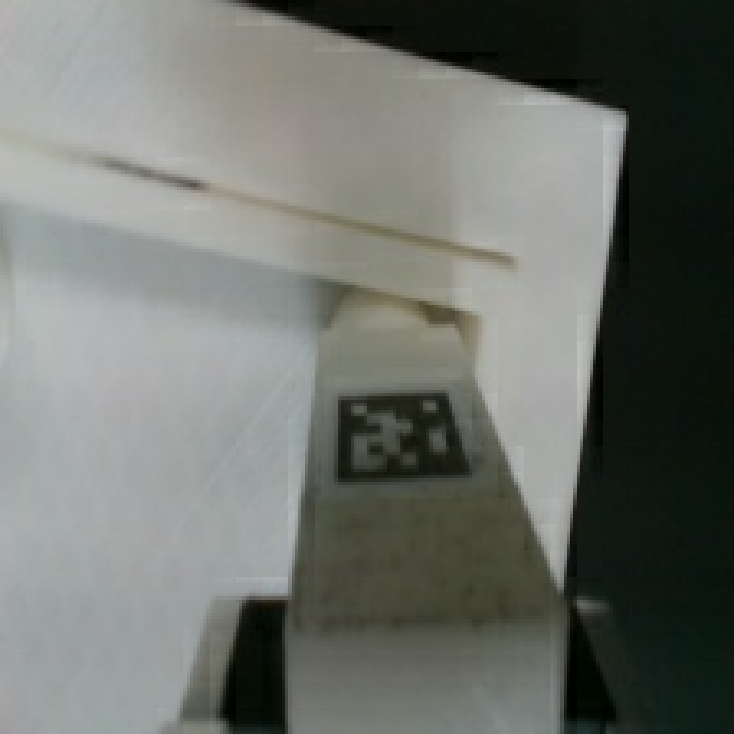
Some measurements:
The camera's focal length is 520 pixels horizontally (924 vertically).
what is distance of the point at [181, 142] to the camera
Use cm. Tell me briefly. Estimated at 10.7cm.
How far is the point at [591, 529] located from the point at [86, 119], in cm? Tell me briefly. They're about 14.5cm apart.
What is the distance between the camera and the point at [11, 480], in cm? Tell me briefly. The depth is 14.5cm.
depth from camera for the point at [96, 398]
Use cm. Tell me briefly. Approximately 14.2cm.
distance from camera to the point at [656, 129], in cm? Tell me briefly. 13.8cm, roughly.
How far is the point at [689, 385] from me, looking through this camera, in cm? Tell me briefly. The point at [689, 385] sits about 15.0cm away.
